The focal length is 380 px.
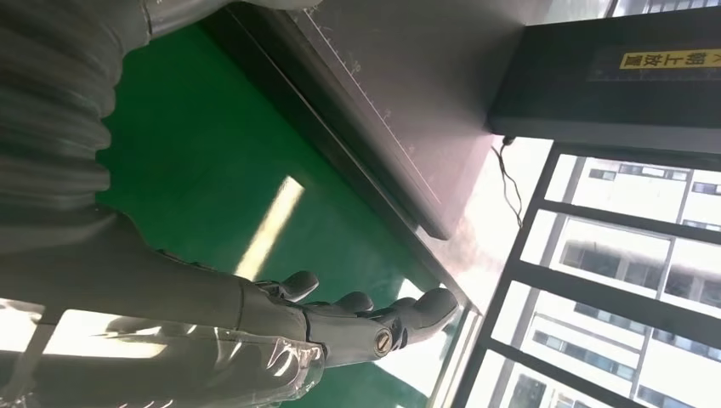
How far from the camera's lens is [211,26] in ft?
0.665

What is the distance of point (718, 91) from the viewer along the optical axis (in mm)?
236

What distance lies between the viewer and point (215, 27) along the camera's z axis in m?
0.201

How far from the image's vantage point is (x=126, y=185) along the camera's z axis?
7.88 inches

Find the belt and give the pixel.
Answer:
(195, 186)

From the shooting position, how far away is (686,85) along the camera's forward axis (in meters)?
0.247

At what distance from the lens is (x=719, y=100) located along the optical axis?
9.22 inches

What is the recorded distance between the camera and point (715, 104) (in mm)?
235
